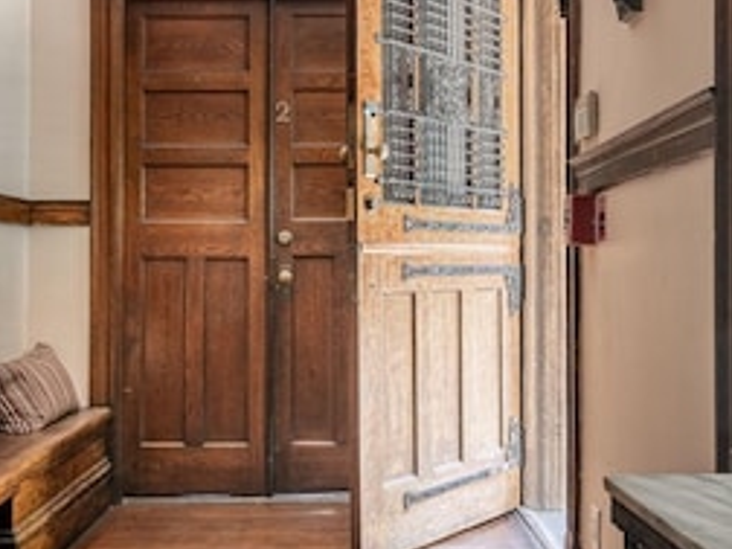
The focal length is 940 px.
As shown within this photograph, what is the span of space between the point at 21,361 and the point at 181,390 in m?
0.72

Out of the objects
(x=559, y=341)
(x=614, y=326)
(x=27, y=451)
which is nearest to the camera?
(x=614, y=326)

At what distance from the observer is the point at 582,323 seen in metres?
2.64

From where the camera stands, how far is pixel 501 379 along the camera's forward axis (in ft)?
11.5

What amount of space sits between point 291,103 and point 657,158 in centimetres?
219

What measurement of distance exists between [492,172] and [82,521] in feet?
6.38

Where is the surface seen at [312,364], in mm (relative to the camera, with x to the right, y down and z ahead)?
(-236, 381, 3934)

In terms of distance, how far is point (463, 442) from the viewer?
3.32 metres

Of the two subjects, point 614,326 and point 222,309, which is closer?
point 614,326

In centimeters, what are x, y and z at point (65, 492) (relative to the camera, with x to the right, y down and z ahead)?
(-102, 74, 310)

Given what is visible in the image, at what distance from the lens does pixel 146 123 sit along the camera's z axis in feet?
12.8

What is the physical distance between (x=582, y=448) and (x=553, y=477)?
1.01m

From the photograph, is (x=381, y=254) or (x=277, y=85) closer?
(x=381, y=254)

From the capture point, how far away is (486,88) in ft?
11.4

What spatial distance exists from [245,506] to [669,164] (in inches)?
93.5

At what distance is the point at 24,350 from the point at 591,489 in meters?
2.33

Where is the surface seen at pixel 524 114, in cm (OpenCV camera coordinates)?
(60, -61, 368)

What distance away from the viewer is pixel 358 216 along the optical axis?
2879mm

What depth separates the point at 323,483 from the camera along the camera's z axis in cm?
393

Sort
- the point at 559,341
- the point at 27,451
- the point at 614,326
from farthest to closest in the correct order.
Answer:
1. the point at 559,341
2. the point at 27,451
3. the point at 614,326

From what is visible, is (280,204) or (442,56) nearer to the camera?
(442,56)

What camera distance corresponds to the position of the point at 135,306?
12.7ft

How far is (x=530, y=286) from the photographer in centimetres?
368
